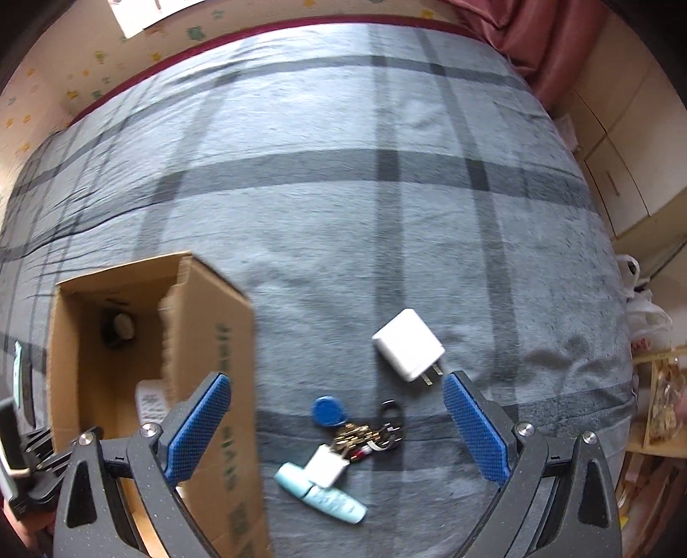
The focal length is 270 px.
Which is nearest the camera out of the padlock at column 325, row 465 and the cardboard box at column 194, row 322? Reply in plain English.
The cardboard box, by the look of it.
Can you estimate how wide the white plug-in charger at column 406, row 341 actually is in mm? Reply in plain English.
Maybe 44 mm.
If I drew a straight line from the white plug-in charger at column 406, row 341 to the padlock at column 325, row 465, how long would it be in mm? Reply in plain English.
That's roughly 126 mm.
